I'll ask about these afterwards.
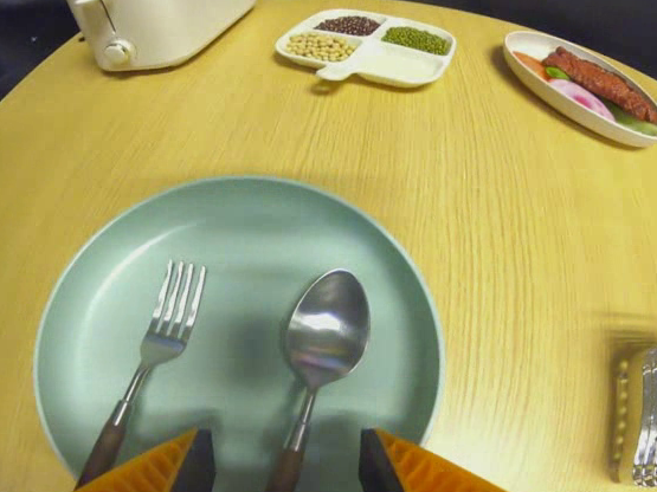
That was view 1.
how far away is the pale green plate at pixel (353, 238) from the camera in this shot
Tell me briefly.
Estimated at 0.204 m.
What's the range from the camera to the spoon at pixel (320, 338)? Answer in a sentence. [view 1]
I'd estimate 0.173 m.
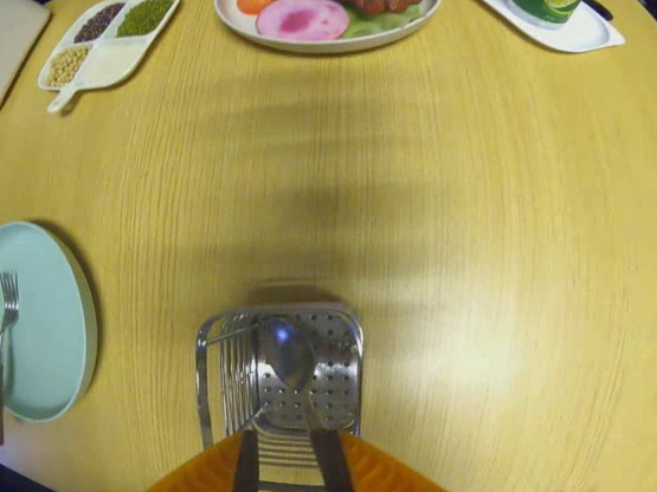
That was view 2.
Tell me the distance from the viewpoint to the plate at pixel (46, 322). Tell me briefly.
Depth: 0.281 m.
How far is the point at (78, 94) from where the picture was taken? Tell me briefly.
Looks like 0.320 m.
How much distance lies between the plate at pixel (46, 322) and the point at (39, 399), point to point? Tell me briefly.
Just about 0.092 m.
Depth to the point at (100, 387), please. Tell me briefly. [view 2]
Around 0.272 m.
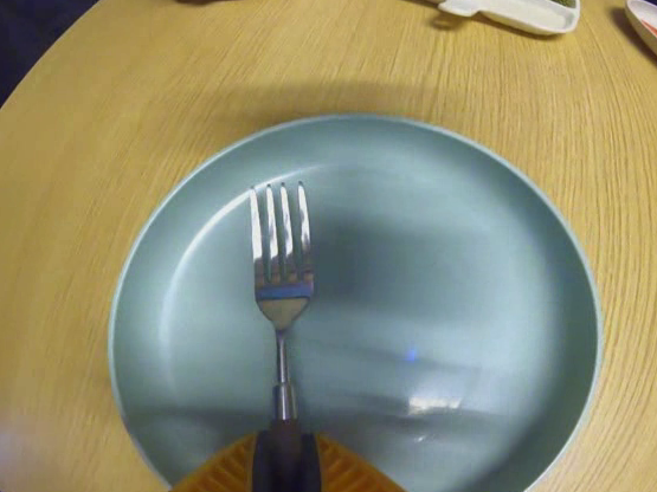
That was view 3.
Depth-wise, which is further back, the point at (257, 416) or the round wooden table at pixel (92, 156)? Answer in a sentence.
The farther one is the round wooden table at pixel (92, 156).
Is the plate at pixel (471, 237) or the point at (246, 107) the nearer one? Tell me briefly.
The plate at pixel (471, 237), I think.
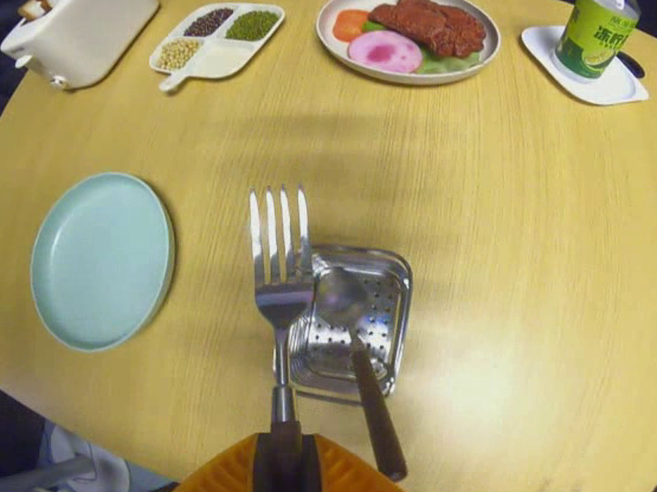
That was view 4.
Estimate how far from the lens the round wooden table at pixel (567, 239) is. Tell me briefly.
Roughly 0.304 m.
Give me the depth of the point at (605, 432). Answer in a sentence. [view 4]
The camera is 0.249 m from the point at (605, 432).
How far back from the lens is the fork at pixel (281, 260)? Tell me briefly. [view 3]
0.169 m.
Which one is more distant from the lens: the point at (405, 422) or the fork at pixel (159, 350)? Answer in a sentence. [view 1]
The fork at pixel (159, 350) is farther.
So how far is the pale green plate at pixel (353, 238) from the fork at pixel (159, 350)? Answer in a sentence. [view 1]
They're about 0.121 m apart.
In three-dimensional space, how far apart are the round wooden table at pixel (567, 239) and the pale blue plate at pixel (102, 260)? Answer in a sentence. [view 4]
They're about 0.462 m apart.
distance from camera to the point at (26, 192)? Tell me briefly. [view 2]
0.310 m or so.
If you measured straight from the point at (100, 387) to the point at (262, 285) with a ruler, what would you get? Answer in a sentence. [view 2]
My estimate is 0.183 m.
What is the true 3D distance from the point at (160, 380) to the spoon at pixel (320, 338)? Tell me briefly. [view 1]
Estimated: 0.085 m.
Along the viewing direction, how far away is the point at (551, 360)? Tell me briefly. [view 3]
About 0.135 m from the camera.
